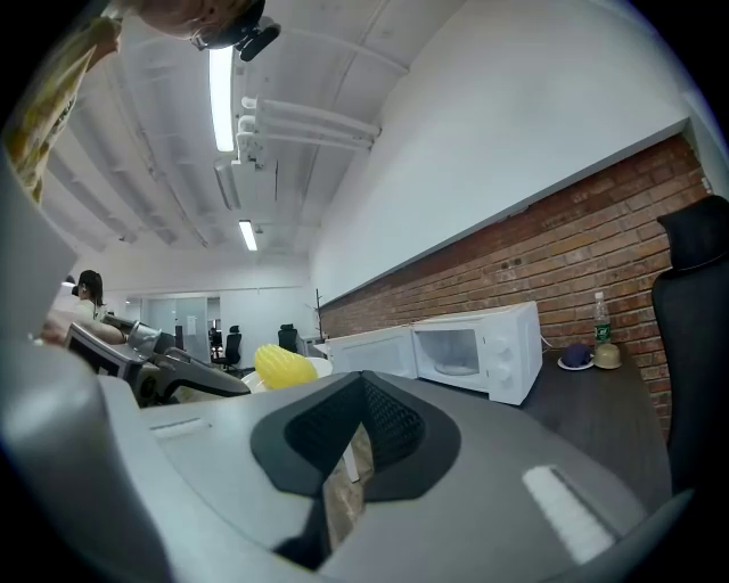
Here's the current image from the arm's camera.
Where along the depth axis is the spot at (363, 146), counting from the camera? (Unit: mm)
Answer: 1492 millimetres.
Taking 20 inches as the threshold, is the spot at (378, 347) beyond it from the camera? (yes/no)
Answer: Yes.
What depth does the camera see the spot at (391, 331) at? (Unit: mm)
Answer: 672 millimetres.
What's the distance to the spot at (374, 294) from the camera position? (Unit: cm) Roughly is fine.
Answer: 192 centimetres.
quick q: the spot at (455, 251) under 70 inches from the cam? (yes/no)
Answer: Yes.
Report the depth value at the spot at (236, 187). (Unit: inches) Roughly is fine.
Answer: 65 inches.
